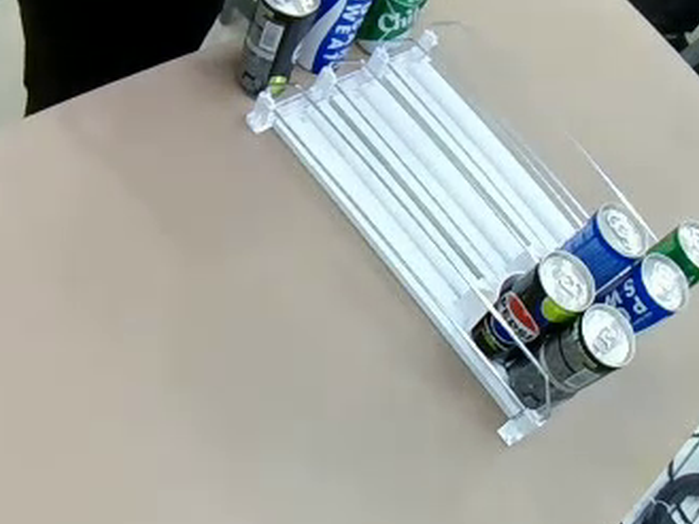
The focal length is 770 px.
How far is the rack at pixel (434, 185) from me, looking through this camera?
approx. 74.1 cm
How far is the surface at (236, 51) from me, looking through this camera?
approx. 74.7 cm
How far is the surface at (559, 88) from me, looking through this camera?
approx. 90.7 cm
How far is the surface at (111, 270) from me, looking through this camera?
approx. 59.0 cm
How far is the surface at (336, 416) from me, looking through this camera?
approx. 59.6 cm
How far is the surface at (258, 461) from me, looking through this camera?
approx. 55.6 cm
